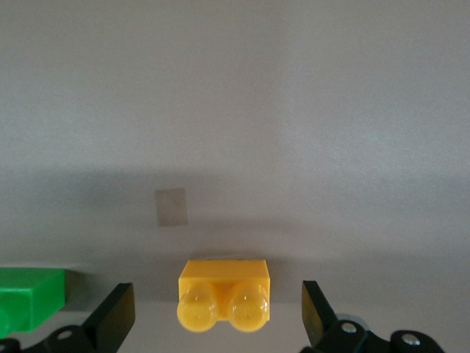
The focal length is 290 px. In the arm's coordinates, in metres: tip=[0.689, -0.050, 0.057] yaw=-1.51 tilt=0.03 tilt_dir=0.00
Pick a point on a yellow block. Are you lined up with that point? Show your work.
Yellow block: at (224, 297)
Going straight down, the gripper lands at: (224, 251)
Error right in the picture ≈ 0.001 m
Error up in the picture ≈ -0.019 m
Picture right, in the arm's axes = (cos(yaw), sin(yaw)) = (cos(-1.51), sin(-1.51)) = (0.061, -0.998)
Picture up, in the arm's axes = (-sin(yaw), cos(yaw)) = (0.998, 0.061)
Move = error right × picture right + error up × picture up = 0.001 × (0.061, -0.998) + (-0.019) × (0.998, 0.061) = (-0.019, -0.002) m
New position = tip + move = (0.689, -0.050) + (-0.019, -0.002) = (0.670, -0.052) m
Distance to move = √((-0.019)² + (-0.002)²) = 0.019 m
Lined up (within 0.02 m)? 0.019 < 0.02, so yes
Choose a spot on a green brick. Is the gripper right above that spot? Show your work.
Green brick: at (30, 297)
Going straight down, the gripper lands at: (224, 251)
Error right in the picture ≈ -0.131 m
Error up in the picture ≈ -0.018 m
Picture right, in the arm's axes = (cos(yaw), sin(yaw)) = (cos(-1.51), sin(-1.51)) = (0.061, -0.998)
Picture up, in the arm's axes = (-sin(yaw), cos(yaw)) = (0.998, 0.061)
Move = error right × picture right + error up × picture up = -0.131 × (0.061, -0.998) + (-0.018) × (0.998, 0.061) = (-0.026, 0.130) m
New position = tip + move = (0.689, -0.050) + (-0.026, 0.130) = (0.663, 0.080) m
Distance to move = √((-0.026)² + 0.130²) = 0.133 m
Lined up (within 0.02 m)? 0.133 ≥ 0.02, so no
